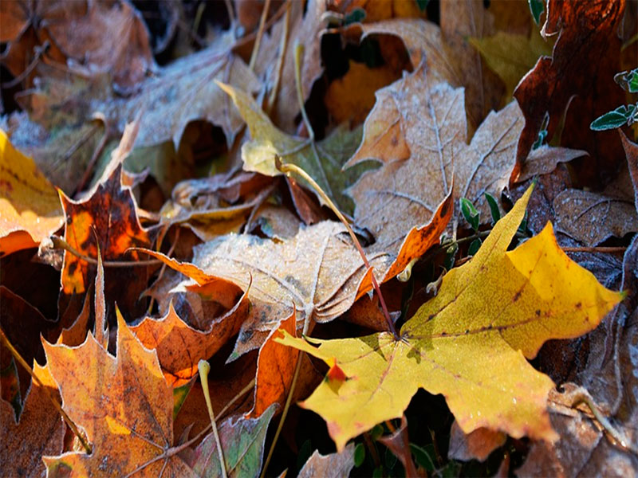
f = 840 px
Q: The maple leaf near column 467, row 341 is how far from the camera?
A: 28.6 cm.
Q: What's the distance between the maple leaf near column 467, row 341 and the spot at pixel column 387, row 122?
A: 13.4 cm.
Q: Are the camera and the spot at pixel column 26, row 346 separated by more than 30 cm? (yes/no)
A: Yes.
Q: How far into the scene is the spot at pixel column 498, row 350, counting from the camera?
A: 27.7 cm.
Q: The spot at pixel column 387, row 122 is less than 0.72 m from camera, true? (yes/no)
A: Yes.
